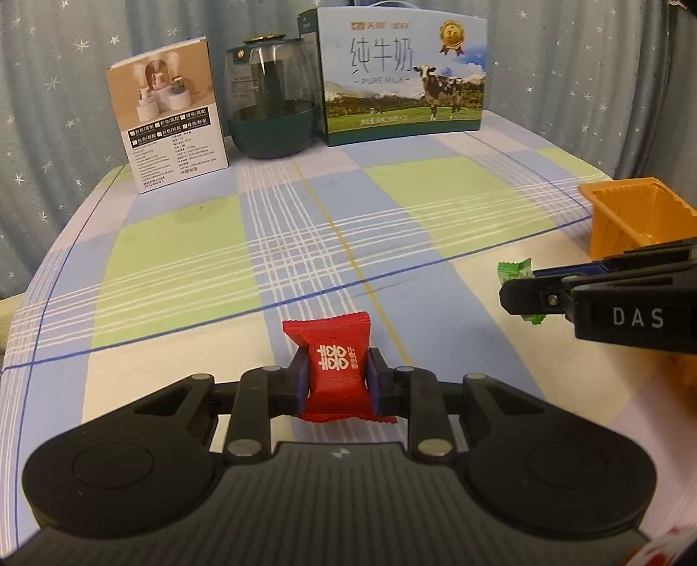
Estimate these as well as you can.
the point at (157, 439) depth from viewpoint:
2.2 in
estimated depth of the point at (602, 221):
8.2 in
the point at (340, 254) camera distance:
10.3 in
